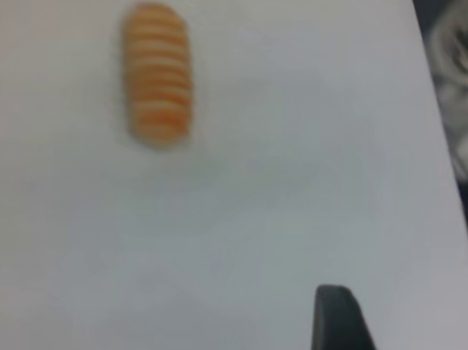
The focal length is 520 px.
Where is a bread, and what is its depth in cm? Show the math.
Pixel: (157, 76)
Opposite edges: (123, 77), (191, 72)
Size in the image = √((191 − 123)² + (77 − 72)²) = 68 px
Actual size ≈ 6.2 cm
Distance = focal length × actual size ÷ size in the image = 520 × 6.2 ÷ 68 = 47.4 cm
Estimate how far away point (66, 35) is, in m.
0.513
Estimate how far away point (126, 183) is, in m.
0.460
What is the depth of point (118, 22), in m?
0.526
